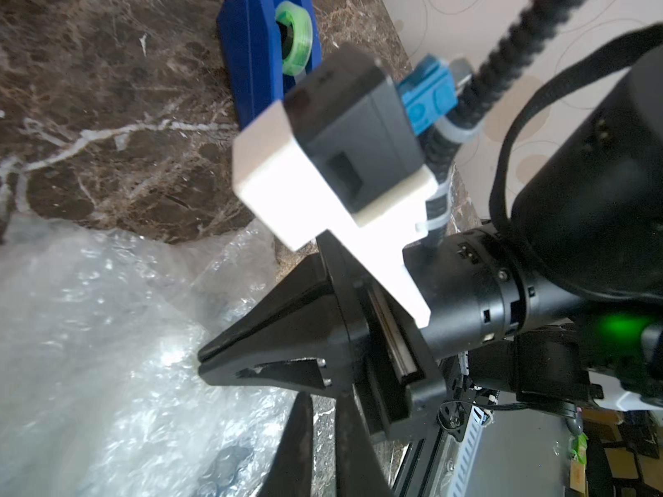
**Question:** Locate a green roll with one point. Return JSON.
**Answer:** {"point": [293, 39]}

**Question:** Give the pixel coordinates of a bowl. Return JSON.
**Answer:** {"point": null}

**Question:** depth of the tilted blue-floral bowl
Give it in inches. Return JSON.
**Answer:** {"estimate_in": null}

